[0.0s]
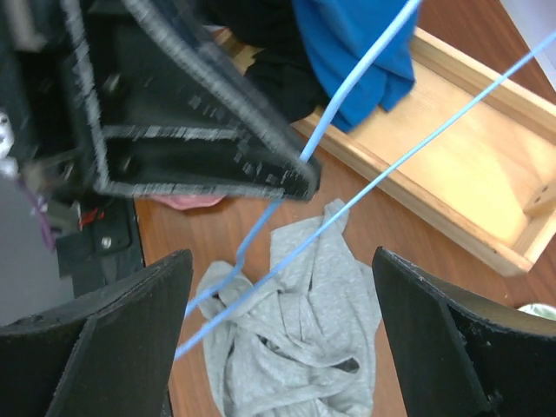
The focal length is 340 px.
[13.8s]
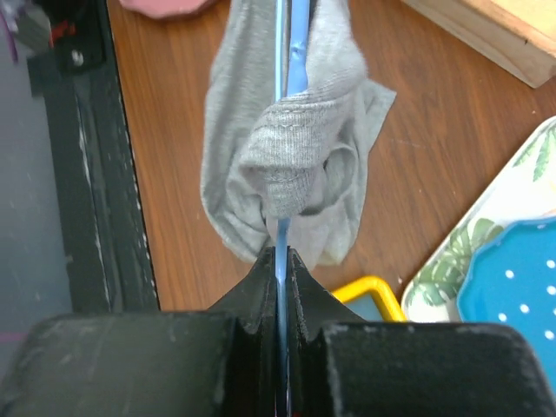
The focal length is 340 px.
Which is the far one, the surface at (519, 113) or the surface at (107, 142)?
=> surface at (107, 142)
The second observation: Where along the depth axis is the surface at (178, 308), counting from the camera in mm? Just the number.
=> 414
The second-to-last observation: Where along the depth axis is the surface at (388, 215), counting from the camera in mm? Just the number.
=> 508
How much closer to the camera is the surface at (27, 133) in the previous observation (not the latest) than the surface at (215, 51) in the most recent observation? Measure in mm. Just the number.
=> 342
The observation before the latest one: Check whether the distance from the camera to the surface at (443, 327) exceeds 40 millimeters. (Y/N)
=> Y
